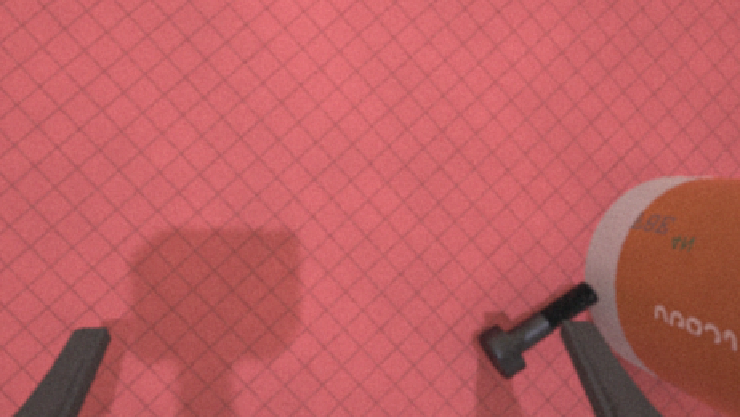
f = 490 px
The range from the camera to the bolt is 15.1 cm.
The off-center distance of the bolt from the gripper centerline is 6.1 cm to the right.
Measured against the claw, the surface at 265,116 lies left.
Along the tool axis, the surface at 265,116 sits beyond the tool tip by 5.9 cm.
